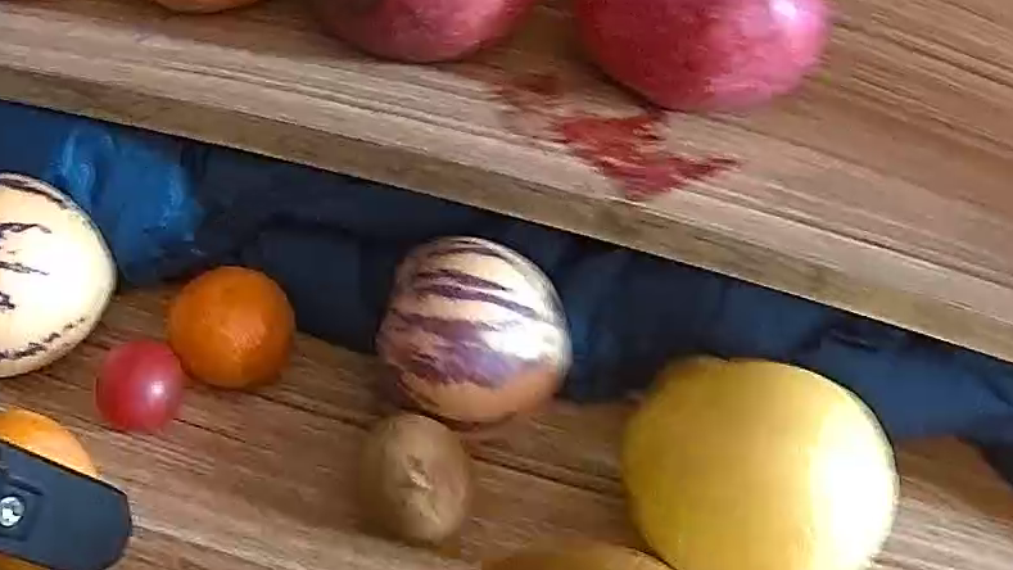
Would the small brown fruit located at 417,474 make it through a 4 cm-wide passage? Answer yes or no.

Yes.

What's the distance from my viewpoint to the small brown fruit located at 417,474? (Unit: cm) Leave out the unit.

21

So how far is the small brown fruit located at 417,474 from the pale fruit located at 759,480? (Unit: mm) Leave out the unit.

75

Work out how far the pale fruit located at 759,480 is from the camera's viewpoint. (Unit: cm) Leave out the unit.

20

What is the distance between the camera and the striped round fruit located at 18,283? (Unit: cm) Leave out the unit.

20

